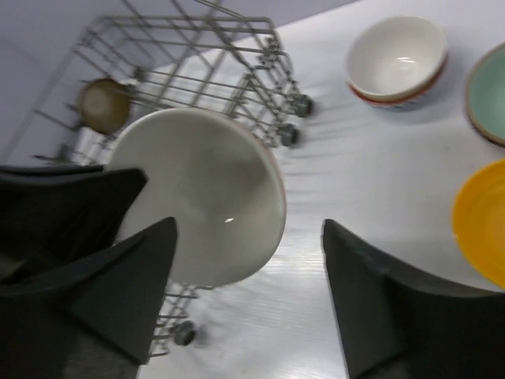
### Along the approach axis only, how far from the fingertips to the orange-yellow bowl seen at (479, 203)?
Approximately 9.7 cm

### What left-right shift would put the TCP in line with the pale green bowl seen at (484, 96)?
24.2 cm to the right

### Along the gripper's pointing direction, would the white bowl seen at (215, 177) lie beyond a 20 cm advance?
No

